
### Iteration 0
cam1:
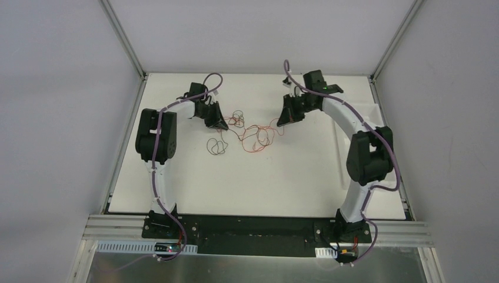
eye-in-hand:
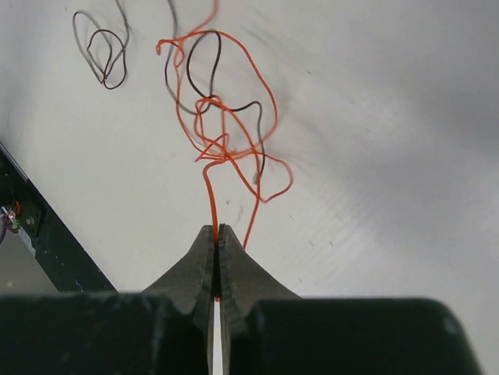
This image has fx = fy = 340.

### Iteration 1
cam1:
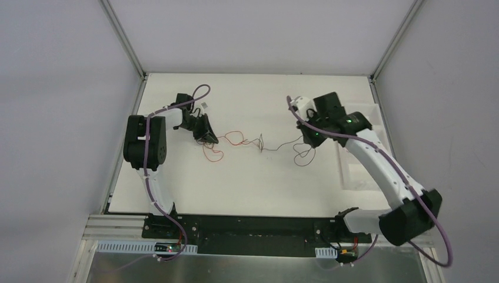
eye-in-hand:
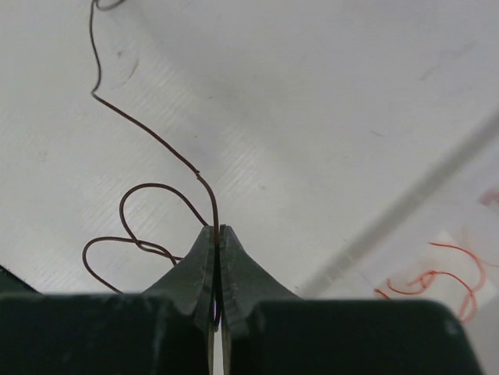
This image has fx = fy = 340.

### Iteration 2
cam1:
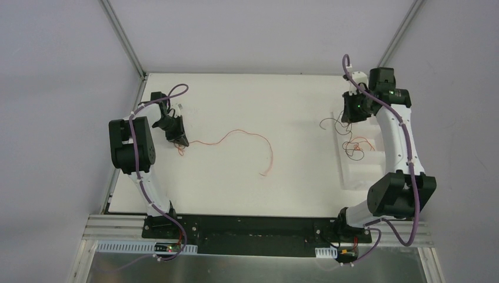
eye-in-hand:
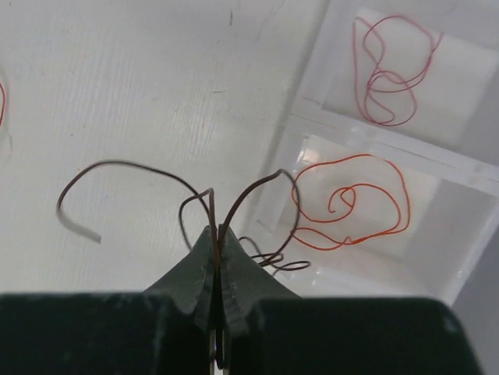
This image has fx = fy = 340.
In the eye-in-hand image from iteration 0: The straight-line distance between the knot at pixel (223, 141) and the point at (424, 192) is 7 inches.
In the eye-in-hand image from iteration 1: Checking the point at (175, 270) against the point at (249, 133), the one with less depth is the point at (175, 270).
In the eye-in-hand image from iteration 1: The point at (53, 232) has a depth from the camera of 12 inches.
